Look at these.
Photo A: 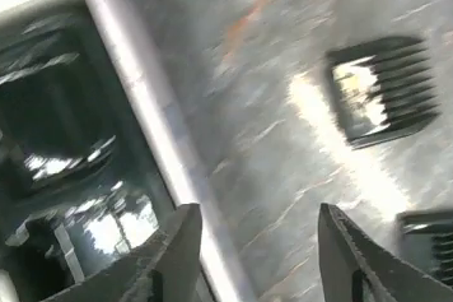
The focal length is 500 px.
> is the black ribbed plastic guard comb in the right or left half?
right
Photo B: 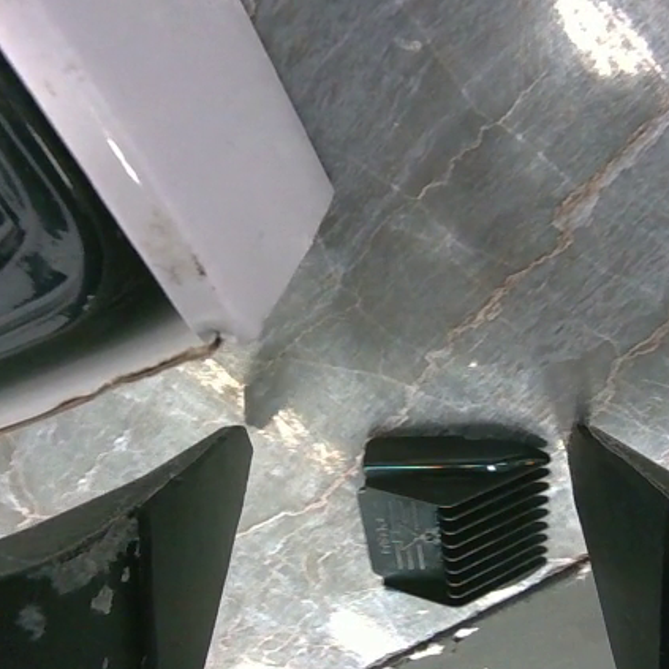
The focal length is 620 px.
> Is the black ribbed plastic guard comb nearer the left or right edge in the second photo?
right
